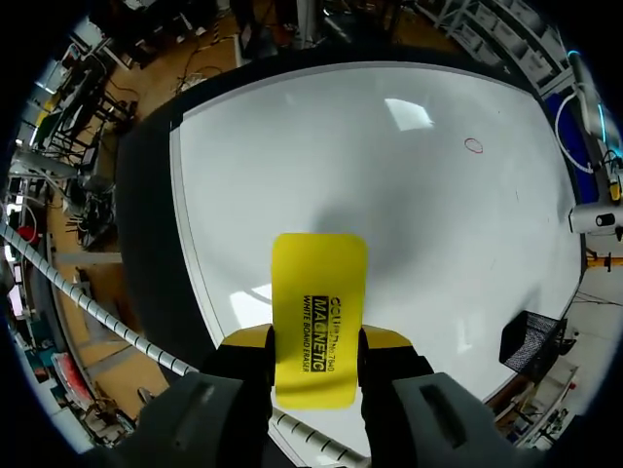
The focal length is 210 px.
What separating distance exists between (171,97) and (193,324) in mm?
331

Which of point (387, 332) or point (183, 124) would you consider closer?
point (387, 332)

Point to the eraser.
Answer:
[320,293]

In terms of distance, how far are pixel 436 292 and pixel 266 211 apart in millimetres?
197

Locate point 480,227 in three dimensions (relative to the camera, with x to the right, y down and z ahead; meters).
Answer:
(0.200, -0.013, 0.192)

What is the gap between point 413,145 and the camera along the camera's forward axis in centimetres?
19.6

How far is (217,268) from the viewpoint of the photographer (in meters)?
0.19

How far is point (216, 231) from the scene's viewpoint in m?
0.19

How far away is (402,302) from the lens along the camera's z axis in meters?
0.19

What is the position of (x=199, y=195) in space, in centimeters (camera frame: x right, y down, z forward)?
(-12.8, -4.7, 19.3)

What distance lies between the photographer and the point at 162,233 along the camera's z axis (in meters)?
0.19

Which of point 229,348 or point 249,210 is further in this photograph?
point 249,210

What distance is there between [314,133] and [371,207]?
0.10 metres

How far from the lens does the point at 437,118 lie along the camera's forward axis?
19.8 cm

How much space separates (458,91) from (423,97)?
0.09 metres

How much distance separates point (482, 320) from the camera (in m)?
0.19

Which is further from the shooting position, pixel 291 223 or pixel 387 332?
pixel 291 223

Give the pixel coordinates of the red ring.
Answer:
(474, 146)

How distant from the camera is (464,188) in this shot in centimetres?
19.4
